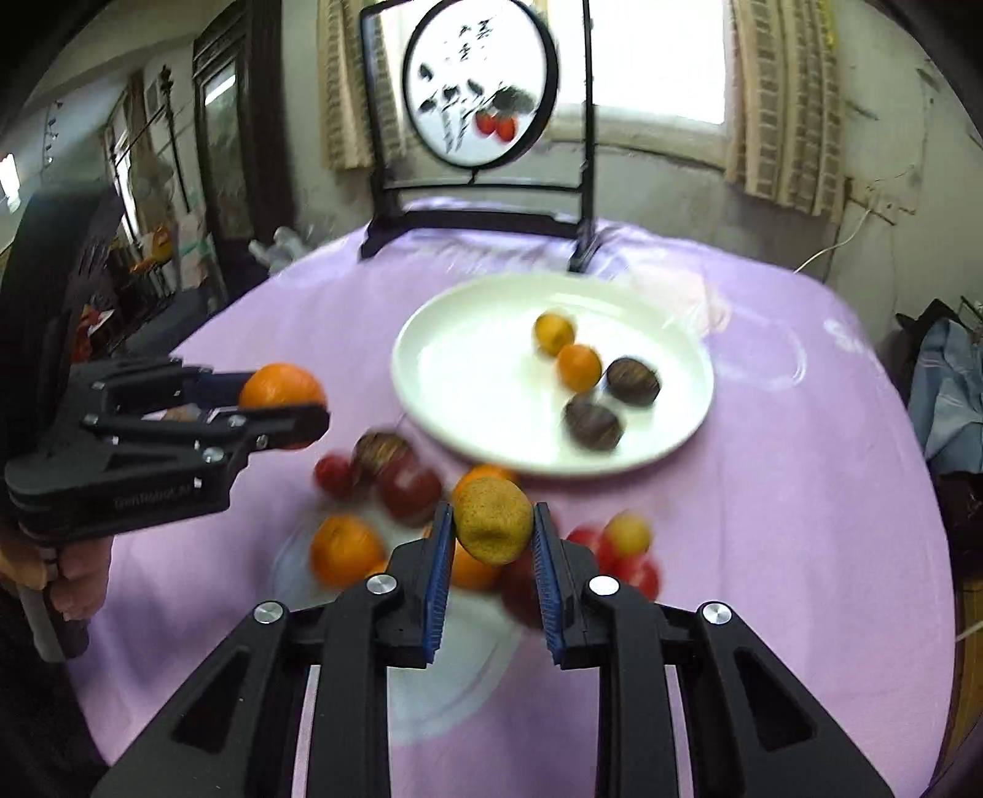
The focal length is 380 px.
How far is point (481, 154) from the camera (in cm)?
43.3
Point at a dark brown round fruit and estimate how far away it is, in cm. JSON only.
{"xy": [633, 383], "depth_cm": 26.4}
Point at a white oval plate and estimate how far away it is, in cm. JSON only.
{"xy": [472, 378], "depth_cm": 30.5}
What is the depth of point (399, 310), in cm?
40.3
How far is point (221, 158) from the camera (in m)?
1.023
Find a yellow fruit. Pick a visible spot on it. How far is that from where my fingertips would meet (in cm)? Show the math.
Where the fingertips would meet: pixel (496, 522), depth ~ 12.9 cm
Yellow fruit: pixel (554, 331), depth ~ 29.9 cm
Ahead = object depth - fingertip depth = 29.9 - 12.9 = 17.0 cm
Right of the fingertips ~ 4.8 cm
Down from the fingertips ~ -10.7 cm
Distance = sqrt(ahead**2 + right**2 + down**2) = sqrt(17.0**2 + 4.8**2 + (-10.7)**2) = 20.7 cm
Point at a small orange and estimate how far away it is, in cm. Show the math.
Position in the image: (578, 364)
Opposite edges: (557, 369), (602, 366)
Span in pixels = sqrt((602 - 557)**2 + (369 - 366)**2) = 45 px
True span ~ 3.3 cm
Distance = focal length * true span / span in pixels = 380 * 3.3 / 45 = 27.9 cm
